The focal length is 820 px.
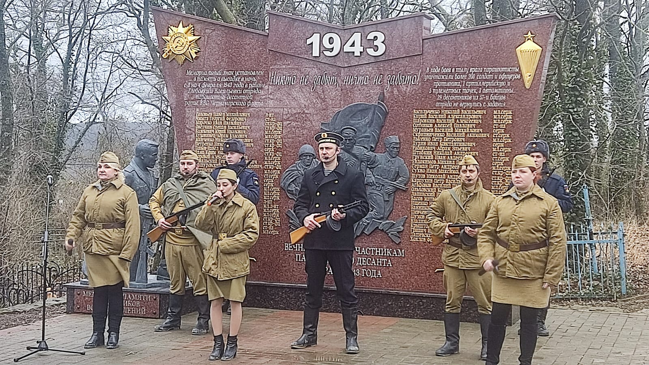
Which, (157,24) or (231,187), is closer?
(231,187)

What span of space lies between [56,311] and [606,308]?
24.6ft

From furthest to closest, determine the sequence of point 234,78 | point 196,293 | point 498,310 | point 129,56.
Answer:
point 129,56, point 234,78, point 196,293, point 498,310

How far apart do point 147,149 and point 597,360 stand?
5382 mm

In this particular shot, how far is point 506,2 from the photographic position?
15.6 m

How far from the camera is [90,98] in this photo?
22.8 meters

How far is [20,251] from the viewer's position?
13.3 metres

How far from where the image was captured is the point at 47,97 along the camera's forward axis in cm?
2212

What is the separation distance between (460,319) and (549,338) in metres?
1.09

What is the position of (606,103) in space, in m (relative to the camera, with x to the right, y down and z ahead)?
(6.45, -1.81, 18.66)

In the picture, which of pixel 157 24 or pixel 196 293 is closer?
pixel 196 293

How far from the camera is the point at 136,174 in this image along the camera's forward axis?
9547mm

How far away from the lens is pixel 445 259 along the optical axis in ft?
26.0

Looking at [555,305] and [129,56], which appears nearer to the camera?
[555,305]

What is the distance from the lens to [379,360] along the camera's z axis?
7.59 m

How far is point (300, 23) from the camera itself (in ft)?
33.6

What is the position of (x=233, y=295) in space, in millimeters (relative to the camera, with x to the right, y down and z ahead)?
(-822, 1028, 7398)

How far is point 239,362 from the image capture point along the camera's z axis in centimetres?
744

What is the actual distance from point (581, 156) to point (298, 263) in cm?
652

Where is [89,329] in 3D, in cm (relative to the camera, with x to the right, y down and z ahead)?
(-260, 162, 904)

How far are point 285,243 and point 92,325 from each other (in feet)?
8.28

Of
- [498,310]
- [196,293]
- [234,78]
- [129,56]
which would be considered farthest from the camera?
[129,56]

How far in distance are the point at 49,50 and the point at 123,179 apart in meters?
15.8
